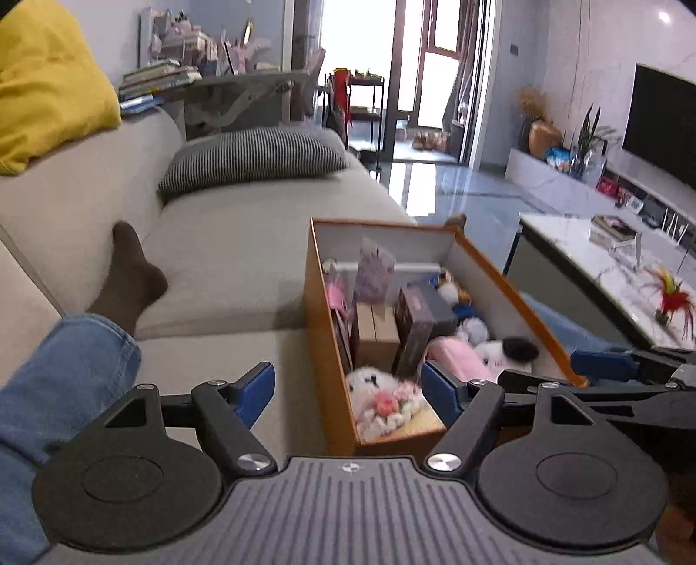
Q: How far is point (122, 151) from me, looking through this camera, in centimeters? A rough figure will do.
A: 59 cm
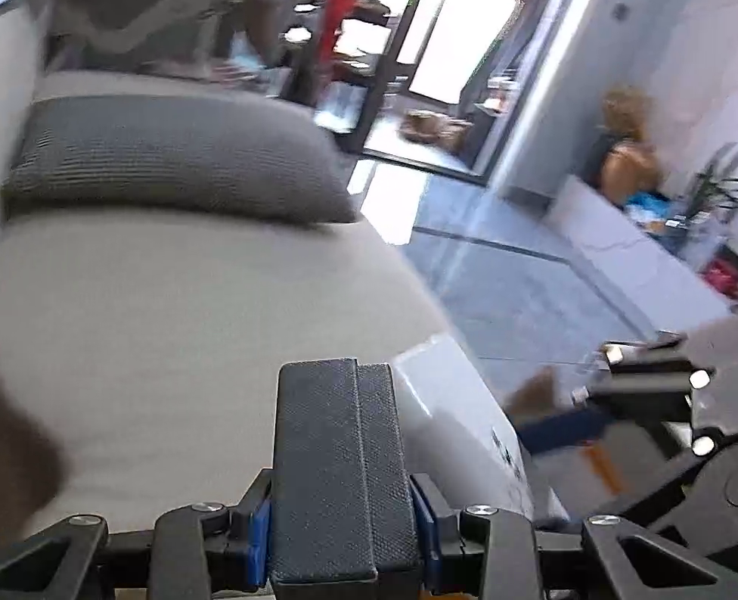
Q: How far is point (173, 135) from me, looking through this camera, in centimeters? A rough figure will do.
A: 70 cm
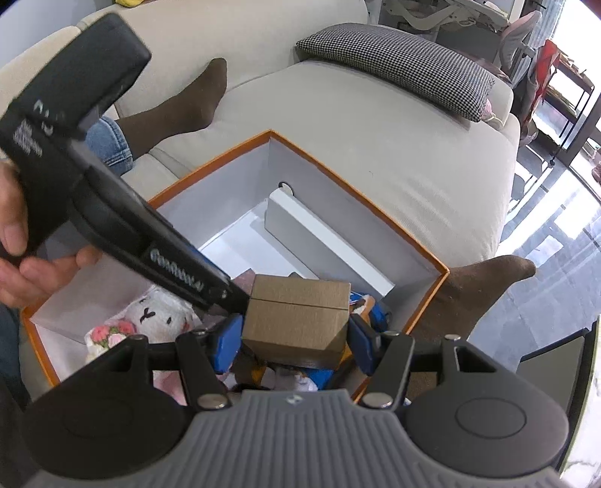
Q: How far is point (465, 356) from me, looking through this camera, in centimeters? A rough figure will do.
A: 7 cm
